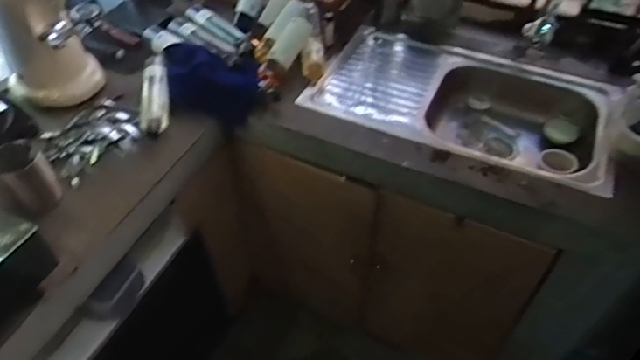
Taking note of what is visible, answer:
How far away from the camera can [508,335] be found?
1.403 meters

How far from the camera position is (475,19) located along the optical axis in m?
1.506

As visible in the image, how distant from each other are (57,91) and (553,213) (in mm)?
1214

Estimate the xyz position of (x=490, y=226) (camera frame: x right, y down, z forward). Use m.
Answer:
(0.392, 0.107, 1.134)

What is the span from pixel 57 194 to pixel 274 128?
510 mm

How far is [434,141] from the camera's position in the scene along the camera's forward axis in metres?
1.194

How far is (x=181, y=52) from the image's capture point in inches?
51.79

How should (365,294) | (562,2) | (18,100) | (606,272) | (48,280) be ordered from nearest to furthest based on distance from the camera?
(48,280) → (606,272) → (18,100) → (562,2) → (365,294)

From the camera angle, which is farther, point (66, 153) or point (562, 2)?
point (562, 2)

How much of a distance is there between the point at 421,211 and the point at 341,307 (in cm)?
57.0

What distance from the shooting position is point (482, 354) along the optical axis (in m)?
1.513

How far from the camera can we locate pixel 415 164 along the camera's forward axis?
1.134 meters

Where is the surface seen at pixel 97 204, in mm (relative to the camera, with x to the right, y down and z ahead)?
(-476, 51, 1058)

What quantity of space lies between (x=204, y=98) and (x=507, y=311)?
987mm

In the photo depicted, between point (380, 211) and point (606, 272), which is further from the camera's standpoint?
point (380, 211)

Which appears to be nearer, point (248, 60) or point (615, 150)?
point (615, 150)

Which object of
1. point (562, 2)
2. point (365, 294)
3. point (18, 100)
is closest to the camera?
point (18, 100)

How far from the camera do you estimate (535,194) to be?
1.072 metres

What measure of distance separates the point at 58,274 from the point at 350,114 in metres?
0.745

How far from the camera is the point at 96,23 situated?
1.454 meters

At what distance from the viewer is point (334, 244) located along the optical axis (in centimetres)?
144.4

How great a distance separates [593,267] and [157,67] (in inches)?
45.20

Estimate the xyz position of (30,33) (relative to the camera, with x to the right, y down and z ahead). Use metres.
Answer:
(-0.666, -0.337, 1.137)
